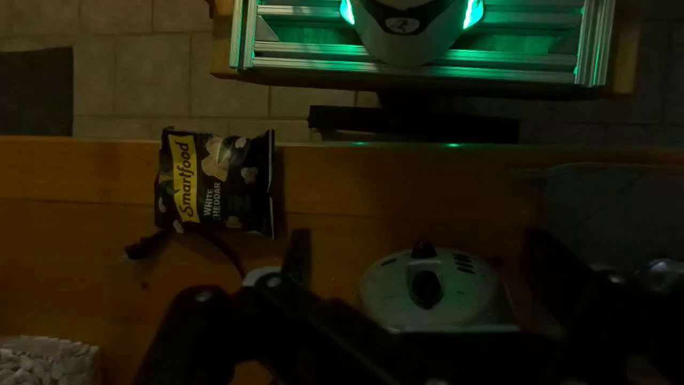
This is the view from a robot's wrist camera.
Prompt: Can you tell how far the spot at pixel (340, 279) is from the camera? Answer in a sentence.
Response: Its depth is about 0.462 meters.

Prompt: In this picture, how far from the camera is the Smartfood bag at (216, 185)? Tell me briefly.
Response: 0.435 meters from the camera.

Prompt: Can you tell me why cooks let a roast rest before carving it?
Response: Resting helps the meat hold on to its juices when it is cut.

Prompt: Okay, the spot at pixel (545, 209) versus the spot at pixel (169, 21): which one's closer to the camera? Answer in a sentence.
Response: The spot at pixel (545, 209) is closest.

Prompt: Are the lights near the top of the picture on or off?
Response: The lights are on and glowing green.

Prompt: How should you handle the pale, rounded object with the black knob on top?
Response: Steadily, without turning the knob.

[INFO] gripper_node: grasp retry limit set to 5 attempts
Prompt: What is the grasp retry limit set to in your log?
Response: The grasp retry limit is set to 5 attempts.

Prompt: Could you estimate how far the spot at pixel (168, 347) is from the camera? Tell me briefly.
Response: Roughly 0.089 meters.

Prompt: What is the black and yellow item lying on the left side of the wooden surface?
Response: A bag of Smartfood white cheddar popcorn.

